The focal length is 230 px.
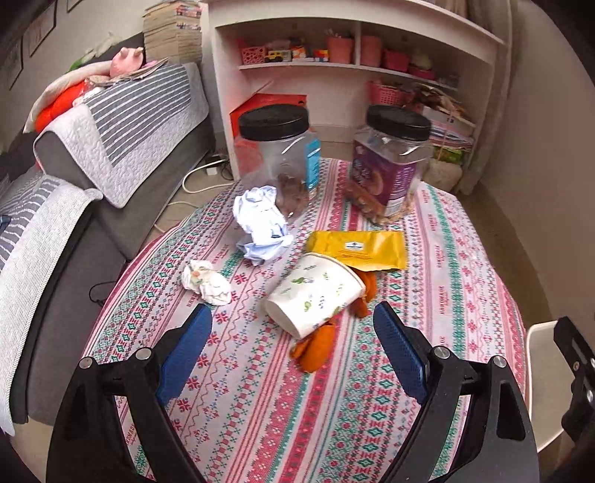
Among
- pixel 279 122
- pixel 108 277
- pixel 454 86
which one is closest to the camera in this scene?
pixel 279 122

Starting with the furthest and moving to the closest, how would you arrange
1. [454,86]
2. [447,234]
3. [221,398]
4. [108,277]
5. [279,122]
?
[454,86], [108,277], [447,234], [279,122], [221,398]

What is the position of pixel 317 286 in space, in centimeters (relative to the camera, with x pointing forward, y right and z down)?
(21.7, 2.4, 3.9)

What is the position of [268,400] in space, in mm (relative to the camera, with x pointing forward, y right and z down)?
(189, -24, 153)

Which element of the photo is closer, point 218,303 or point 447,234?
point 218,303

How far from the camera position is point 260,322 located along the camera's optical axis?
246 millimetres

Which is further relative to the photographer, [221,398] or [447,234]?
[447,234]

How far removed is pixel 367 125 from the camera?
263mm

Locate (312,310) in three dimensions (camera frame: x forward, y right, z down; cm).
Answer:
(20.6, 1.8, 6.0)

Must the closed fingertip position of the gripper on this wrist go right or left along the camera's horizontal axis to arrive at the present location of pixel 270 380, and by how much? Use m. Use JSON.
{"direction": "left", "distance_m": 0.022}

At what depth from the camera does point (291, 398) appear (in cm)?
19.1

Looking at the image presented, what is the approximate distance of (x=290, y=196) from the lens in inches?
12.47

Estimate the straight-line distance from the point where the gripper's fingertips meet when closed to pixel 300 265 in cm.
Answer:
12.2

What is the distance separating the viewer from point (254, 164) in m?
0.281

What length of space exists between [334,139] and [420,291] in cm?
106.1

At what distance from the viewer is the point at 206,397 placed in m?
0.187

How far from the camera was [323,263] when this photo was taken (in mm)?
242

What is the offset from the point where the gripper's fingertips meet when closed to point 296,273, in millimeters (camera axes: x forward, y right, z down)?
(111, 4, -6)

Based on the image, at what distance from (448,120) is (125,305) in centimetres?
104.5

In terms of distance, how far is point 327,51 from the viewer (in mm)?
684

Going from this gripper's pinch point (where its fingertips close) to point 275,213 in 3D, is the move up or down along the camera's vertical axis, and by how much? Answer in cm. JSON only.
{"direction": "up", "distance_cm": 7.8}

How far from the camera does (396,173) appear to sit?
26.1 cm

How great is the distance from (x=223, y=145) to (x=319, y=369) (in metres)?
1.175

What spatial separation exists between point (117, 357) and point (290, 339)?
0.229 meters

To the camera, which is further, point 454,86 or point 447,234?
point 454,86

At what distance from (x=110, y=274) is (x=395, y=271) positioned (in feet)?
2.300

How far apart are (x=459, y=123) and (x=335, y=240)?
0.793 meters
